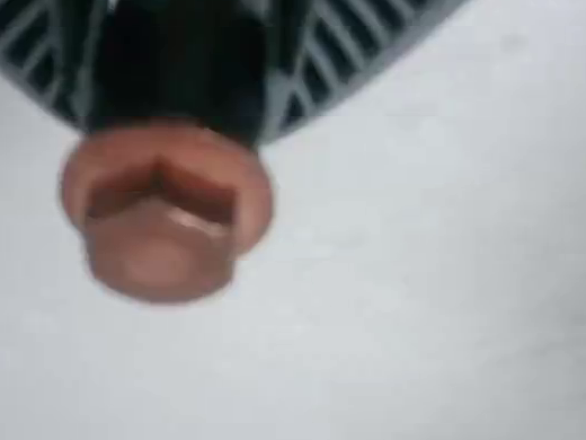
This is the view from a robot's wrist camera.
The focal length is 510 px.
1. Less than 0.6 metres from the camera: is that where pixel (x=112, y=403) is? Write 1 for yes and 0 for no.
1
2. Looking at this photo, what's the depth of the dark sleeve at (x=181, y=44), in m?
0.109 metres
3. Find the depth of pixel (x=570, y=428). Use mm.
213 millimetres
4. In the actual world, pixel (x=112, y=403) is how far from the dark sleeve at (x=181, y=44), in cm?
18.6 centimetres
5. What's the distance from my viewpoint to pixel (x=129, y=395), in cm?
23.8 centimetres
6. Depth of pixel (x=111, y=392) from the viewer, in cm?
24.0 centimetres
